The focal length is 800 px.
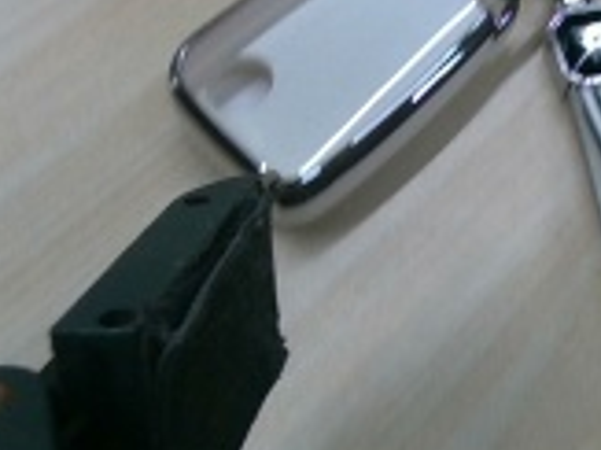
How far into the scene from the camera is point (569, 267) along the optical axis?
13.7 cm

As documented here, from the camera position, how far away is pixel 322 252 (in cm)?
14.5

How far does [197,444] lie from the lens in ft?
0.253

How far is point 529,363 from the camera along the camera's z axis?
0.430ft

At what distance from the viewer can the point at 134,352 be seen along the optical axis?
70 millimetres

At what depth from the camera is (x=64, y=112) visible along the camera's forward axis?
0.164 m

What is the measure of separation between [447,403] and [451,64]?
0.060 m

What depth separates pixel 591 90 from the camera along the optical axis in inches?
5.57

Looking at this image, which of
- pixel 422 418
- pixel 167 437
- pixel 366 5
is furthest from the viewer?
pixel 366 5

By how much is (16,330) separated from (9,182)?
0.029m

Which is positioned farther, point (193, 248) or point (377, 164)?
point (377, 164)

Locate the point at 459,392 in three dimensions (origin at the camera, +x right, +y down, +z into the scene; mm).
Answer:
(26, 28, 131)

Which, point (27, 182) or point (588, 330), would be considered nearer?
point (588, 330)

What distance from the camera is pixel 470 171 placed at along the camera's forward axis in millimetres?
147

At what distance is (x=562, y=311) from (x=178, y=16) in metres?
0.098

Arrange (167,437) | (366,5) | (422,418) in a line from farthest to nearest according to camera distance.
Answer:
(366,5)
(422,418)
(167,437)

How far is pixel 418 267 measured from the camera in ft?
0.462

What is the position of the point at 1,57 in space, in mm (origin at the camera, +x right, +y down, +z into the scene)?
(-58, -34, 171)

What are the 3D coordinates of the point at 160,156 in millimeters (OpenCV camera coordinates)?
(-25, -13, 157)

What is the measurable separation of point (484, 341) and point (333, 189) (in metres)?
0.036

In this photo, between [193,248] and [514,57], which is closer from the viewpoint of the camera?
[193,248]

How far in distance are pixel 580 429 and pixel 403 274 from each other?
39 mm

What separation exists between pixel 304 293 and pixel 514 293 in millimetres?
36
